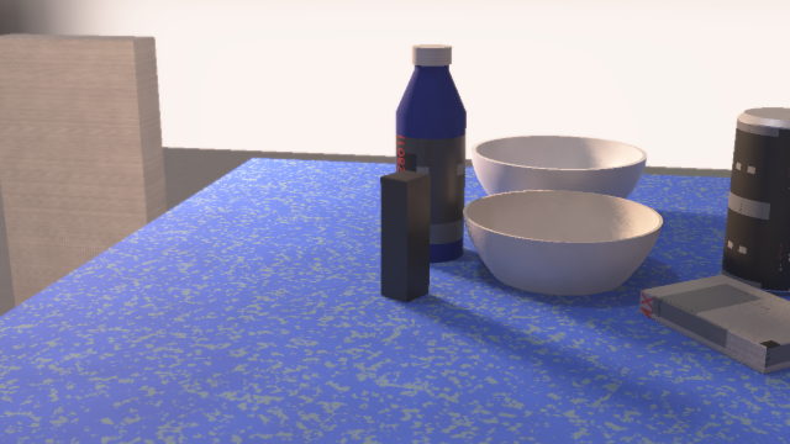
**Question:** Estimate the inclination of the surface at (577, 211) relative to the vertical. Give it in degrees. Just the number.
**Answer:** 22

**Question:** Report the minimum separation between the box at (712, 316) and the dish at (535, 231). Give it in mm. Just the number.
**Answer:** 27

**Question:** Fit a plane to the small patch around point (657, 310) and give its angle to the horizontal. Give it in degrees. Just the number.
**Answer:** 90

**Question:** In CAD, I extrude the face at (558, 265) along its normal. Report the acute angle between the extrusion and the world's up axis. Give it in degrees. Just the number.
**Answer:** 65

